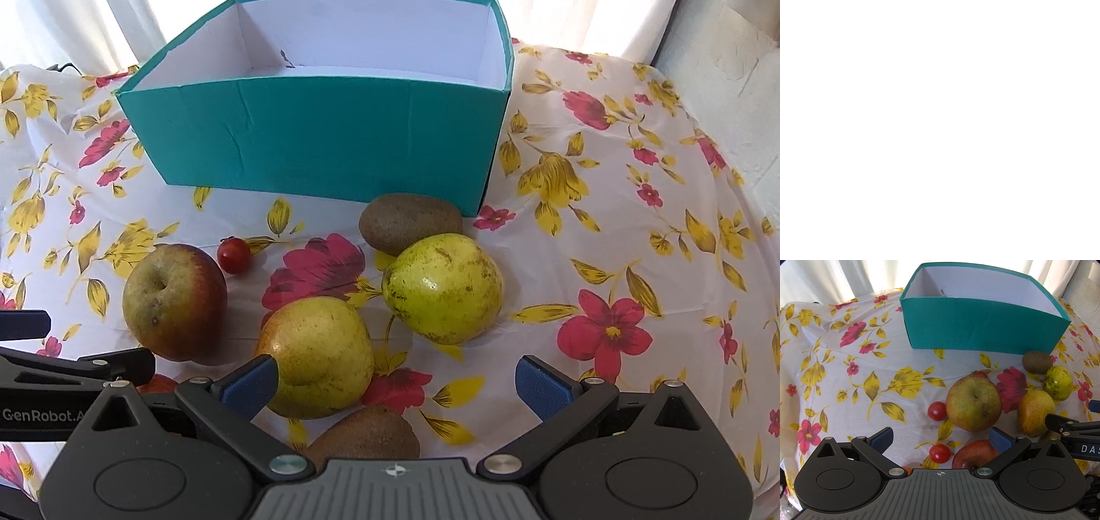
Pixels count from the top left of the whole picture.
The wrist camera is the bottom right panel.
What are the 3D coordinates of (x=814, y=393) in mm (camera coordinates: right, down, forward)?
(-265, 3, 235)

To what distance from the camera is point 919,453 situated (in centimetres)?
19.1

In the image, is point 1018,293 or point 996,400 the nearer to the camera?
point 996,400

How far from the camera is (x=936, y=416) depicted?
199mm

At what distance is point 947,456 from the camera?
6.85 inches

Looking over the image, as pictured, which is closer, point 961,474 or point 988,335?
point 961,474

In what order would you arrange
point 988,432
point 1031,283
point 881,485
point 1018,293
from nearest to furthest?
point 881,485, point 988,432, point 1031,283, point 1018,293

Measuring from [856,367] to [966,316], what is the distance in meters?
0.218

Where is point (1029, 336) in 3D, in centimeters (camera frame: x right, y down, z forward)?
(15.2, -9.5, 20.7)

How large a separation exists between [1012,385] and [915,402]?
0.159 m

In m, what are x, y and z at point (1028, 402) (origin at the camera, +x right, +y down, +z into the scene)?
(0.117, 0.014, 0.173)

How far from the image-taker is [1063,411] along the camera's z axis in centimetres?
20.3

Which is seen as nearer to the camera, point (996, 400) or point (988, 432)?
point (996, 400)

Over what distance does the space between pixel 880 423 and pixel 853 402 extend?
0.069m

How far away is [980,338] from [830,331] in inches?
14.36

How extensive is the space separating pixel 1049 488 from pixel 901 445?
18.8 centimetres

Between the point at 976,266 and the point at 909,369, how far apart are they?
0.982 ft

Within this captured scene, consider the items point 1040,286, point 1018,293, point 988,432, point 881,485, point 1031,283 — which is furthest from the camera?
point 1018,293

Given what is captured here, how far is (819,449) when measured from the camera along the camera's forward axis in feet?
0.214

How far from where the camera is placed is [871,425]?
0.209 metres

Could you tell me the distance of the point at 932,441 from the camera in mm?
198

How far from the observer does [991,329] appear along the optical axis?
0.210m

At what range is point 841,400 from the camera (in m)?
0.229
